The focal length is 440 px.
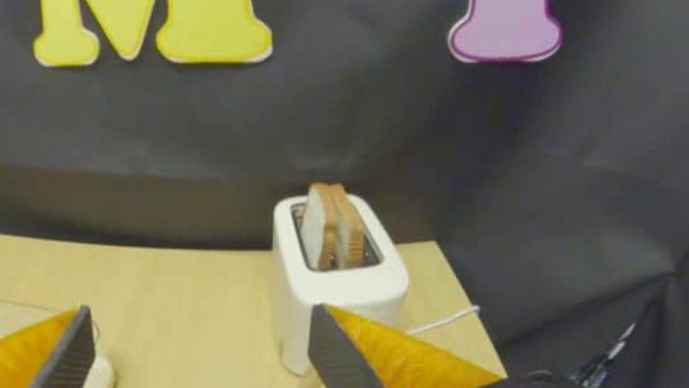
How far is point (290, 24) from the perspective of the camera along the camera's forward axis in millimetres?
550

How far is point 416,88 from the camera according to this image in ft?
2.031

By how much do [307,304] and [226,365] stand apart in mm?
183

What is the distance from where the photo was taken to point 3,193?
2.098 ft

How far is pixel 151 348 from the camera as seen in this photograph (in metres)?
0.530

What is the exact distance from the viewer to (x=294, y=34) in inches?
21.90

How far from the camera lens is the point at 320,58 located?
57.7 centimetres

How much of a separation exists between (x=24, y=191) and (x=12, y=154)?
8.8cm

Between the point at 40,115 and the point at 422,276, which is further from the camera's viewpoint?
the point at 422,276

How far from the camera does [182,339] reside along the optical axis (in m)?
0.557

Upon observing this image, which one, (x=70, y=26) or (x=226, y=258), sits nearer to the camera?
(x=70, y=26)

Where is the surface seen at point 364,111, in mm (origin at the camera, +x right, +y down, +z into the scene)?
(32, -132, 627)

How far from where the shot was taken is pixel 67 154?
615 mm

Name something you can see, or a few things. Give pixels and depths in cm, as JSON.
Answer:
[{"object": "toaster", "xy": [336, 276], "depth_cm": 49.3}]

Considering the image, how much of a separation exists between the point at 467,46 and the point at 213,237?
0.534 m

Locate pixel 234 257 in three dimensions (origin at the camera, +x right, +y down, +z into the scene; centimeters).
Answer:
(-18.6, 12.6, 74.9)

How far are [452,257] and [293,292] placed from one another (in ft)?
1.381
